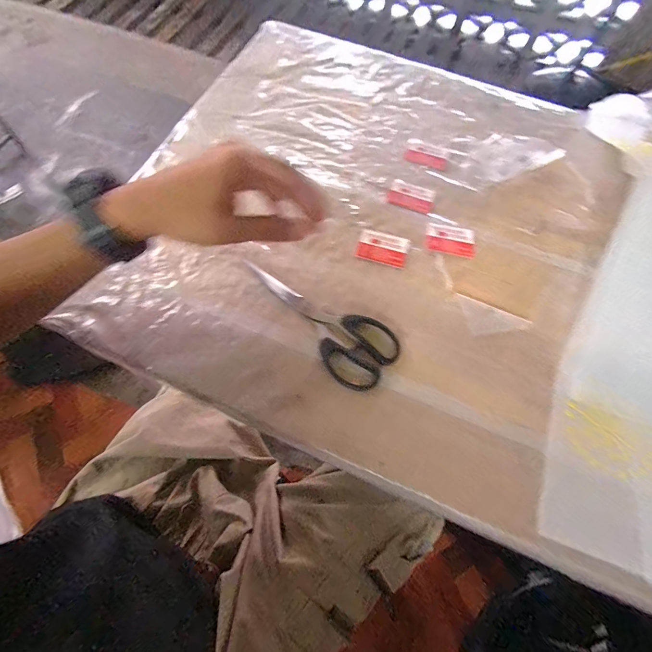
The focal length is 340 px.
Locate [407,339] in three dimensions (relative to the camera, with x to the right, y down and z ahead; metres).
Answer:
(0.078, 0.013, 0.326)

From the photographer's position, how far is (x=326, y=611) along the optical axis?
0.321 meters

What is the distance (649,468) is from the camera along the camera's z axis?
285 millimetres

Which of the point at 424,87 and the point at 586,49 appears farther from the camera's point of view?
the point at 586,49

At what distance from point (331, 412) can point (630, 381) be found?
11.00 inches

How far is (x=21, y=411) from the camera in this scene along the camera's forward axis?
3.450ft

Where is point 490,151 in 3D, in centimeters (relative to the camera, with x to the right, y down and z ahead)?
(20.7, -22.0, 42.8)

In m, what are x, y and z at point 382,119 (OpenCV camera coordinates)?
(0.075, -0.277, 0.454)

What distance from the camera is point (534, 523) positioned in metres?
0.265

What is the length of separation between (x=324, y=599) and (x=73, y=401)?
45.02 inches

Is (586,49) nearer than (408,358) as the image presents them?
No

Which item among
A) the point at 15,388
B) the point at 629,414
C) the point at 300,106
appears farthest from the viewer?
the point at 15,388

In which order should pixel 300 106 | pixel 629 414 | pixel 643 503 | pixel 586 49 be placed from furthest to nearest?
1. pixel 586 49
2. pixel 300 106
3. pixel 629 414
4. pixel 643 503

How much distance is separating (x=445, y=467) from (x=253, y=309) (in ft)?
0.742

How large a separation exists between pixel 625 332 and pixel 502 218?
0.555ft

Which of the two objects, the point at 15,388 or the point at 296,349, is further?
the point at 15,388

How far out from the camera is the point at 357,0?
2042mm

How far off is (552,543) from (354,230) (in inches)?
13.05

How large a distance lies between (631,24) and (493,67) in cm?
62.8

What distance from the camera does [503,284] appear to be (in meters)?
0.358

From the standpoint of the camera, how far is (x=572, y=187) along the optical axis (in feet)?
1.379

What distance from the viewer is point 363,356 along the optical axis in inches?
12.47

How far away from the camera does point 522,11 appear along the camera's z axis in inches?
72.16
